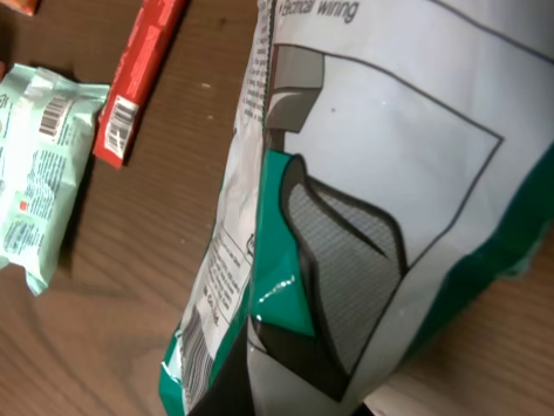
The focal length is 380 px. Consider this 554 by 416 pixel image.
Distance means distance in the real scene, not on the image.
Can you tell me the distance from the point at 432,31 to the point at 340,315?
0.155 ft

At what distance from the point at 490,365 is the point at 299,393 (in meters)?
0.126

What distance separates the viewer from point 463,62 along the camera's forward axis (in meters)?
0.056

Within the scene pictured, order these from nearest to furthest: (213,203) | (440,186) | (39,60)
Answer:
(440,186) < (213,203) < (39,60)

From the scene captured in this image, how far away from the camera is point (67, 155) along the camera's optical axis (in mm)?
226

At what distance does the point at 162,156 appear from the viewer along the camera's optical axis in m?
0.218

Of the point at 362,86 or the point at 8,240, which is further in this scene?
the point at 8,240

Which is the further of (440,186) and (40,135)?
(40,135)

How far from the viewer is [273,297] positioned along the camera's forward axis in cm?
6.6

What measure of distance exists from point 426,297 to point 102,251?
0.218 metres

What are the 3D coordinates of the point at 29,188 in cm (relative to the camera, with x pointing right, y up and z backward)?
(-15.4, 1.2, -23.3)

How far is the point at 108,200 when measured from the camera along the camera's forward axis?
234 millimetres

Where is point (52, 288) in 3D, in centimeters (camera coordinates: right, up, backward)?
(-15.1, -5.4, -25.3)

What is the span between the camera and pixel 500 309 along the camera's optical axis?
15.3 cm

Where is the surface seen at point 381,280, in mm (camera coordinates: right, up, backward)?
(17, -12, -63)

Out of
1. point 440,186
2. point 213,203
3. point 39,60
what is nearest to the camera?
point 440,186

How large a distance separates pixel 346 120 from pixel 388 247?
22mm

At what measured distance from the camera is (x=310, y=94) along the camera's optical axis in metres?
0.068

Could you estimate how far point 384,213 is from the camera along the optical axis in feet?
0.201

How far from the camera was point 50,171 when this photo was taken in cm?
22.7

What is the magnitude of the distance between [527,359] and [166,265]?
0.177 m

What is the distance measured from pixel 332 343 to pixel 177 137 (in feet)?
0.575

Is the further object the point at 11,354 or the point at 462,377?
the point at 11,354
